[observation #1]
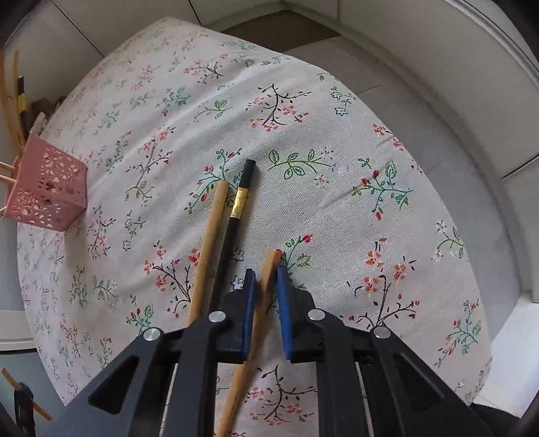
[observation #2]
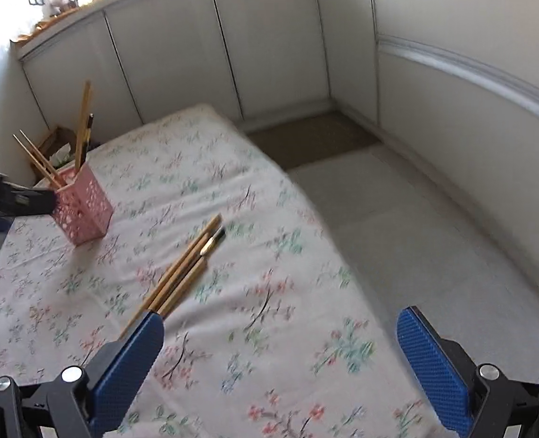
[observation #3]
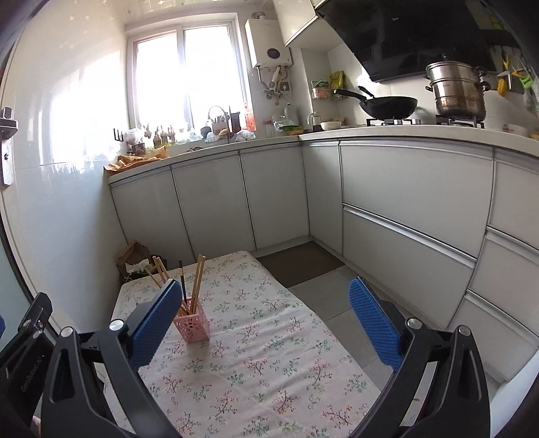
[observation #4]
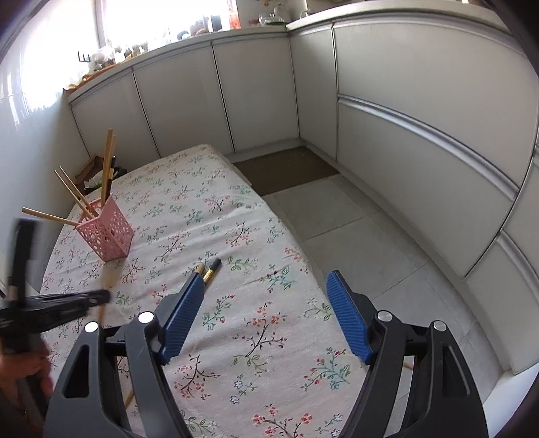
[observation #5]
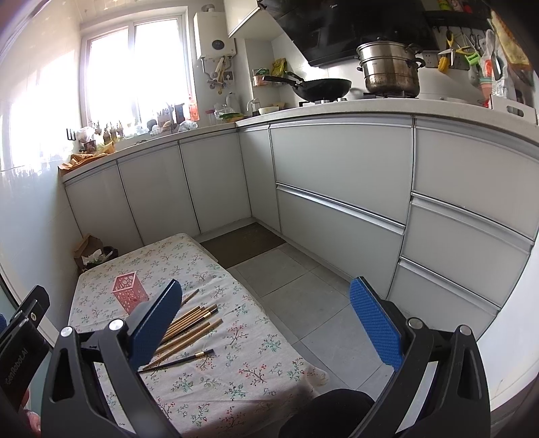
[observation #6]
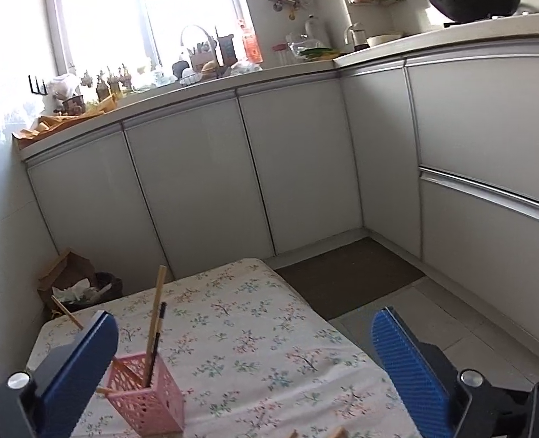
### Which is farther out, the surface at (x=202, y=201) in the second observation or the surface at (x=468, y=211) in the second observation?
the surface at (x=468, y=211) in the second observation

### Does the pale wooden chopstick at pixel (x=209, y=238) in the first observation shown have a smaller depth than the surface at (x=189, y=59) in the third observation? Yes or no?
yes

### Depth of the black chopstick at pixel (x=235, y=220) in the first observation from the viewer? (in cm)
roughly 13.2 centimeters

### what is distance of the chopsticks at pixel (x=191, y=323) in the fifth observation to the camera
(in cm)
roughly 44.4 centimeters

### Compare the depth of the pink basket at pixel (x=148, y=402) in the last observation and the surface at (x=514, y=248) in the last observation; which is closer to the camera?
the pink basket at pixel (x=148, y=402) in the last observation

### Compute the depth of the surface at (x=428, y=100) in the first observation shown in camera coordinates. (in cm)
roughly 44.5 centimeters

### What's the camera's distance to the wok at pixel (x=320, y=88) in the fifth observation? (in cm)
roughly 83.8 centimeters

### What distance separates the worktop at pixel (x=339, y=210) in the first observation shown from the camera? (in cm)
roughly 12.5 centimeters

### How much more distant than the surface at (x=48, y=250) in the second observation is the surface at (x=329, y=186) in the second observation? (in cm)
roughly 47.9 centimeters

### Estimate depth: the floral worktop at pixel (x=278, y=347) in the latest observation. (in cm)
roughly 46.7 centimeters

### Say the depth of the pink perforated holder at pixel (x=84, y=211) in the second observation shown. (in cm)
roughly 35.6 centimeters

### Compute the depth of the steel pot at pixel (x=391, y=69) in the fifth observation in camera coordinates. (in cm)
roughly 50.9 centimeters

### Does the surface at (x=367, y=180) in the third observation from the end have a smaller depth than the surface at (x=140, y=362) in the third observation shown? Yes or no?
no

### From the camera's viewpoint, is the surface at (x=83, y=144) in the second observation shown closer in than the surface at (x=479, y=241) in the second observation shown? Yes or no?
yes

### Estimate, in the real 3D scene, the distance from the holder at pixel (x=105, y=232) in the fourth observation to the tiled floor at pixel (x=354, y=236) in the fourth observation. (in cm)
roughly 70.8 centimeters

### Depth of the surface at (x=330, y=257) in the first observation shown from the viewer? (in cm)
roughly 12.0 centimeters

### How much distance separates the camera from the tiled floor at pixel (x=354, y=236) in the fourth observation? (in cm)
roughly 68.0 centimeters

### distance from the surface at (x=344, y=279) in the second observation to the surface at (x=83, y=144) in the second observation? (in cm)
roughly 39.6 centimeters

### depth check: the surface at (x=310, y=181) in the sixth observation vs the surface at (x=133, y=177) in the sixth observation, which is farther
the surface at (x=310, y=181) in the sixth observation

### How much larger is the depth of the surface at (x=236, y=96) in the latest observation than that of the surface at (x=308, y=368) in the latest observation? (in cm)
roughly 60.1 centimeters

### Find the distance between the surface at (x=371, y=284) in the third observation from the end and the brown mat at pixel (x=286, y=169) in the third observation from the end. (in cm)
roughly 72.6 centimeters

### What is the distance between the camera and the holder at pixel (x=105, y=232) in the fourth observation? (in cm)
roughly 27.6 centimeters

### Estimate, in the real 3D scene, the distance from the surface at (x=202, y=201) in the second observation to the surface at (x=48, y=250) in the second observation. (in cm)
roughly 30.0 centimeters

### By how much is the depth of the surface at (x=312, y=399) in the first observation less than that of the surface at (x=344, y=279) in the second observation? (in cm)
15.0 centimeters

